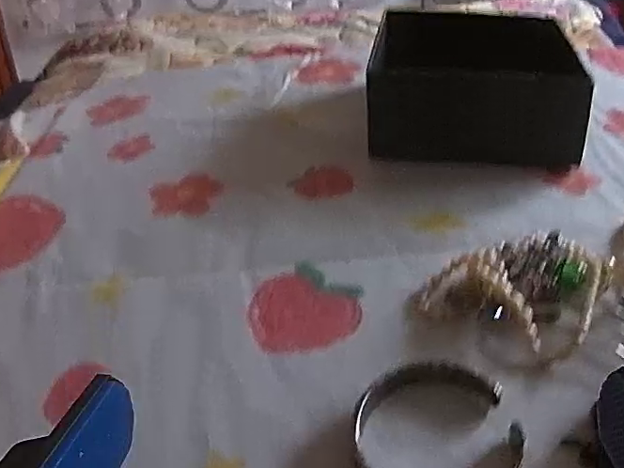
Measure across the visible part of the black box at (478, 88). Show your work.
Physical size ≈ 12.4 cm
Opposite edges: (367, 82), (591, 95)
Size in pixels = √((591 - 367)² + (95 - 82)²) = 224 px
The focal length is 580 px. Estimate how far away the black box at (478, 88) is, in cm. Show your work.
Distance = focal length · physical size / size in pixels = 580 · 12.4 / 224 = 32.1 cm
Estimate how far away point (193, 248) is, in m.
0.279
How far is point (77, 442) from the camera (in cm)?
8.4
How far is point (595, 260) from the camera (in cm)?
24.3
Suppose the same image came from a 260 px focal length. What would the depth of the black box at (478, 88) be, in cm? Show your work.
Distance = focal length · physical size / size in pixels = 260 · 12.4 / 224 = 14.4 cm
